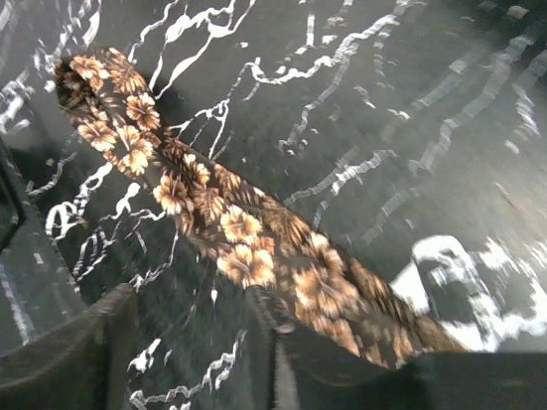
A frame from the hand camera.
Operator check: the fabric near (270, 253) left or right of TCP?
I'd say right.
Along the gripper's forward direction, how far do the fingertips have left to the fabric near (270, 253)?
Approx. 0.06 m.
